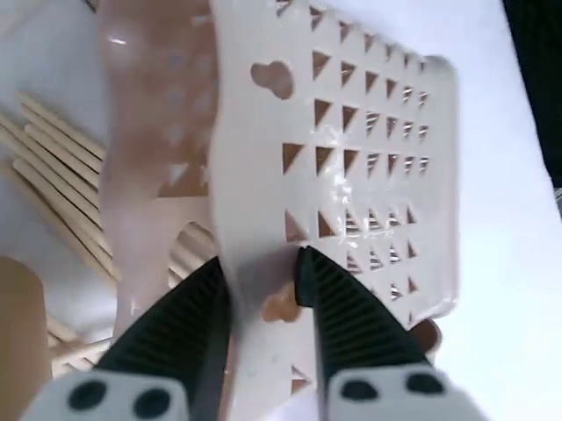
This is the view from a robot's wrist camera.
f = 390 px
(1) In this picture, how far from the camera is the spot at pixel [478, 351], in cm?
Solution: The spot at pixel [478, 351] lies at roughly 30.3 cm from the camera.
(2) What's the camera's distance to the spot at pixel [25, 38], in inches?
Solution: The distance from the camera to the spot at pixel [25, 38] is 7.4 in.
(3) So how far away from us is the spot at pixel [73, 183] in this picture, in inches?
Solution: The spot at pixel [73, 183] lies at roughly 7.6 in from the camera.
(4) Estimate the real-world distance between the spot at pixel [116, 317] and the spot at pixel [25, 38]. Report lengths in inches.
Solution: The estimated distance from the spot at pixel [25, 38] to the spot at pixel [116, 317] is 5.6 in.
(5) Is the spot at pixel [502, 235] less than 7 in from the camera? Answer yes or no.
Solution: No
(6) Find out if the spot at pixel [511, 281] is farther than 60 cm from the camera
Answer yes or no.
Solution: No
